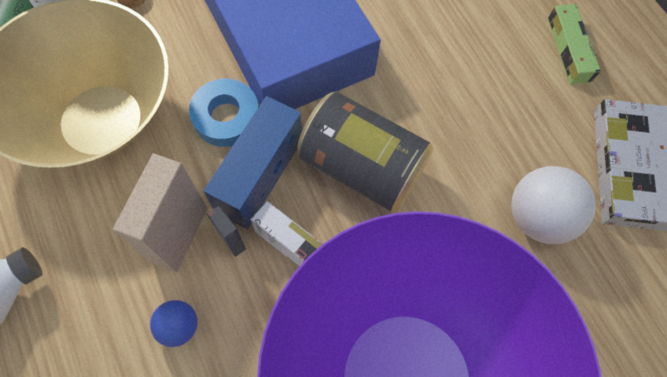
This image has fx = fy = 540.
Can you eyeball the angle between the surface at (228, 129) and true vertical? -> 90°
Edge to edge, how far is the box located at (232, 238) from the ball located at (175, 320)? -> 5.9 cm
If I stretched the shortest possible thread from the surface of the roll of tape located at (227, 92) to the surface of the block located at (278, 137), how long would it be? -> 1.1 cm
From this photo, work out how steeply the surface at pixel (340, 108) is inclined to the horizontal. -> 15°
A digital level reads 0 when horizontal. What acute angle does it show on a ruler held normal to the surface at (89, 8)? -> 27°
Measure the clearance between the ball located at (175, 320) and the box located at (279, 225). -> 8.9 cm
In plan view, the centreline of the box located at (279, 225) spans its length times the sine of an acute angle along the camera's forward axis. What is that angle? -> 38°
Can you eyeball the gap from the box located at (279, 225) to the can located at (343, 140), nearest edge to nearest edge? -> 5.4 cm
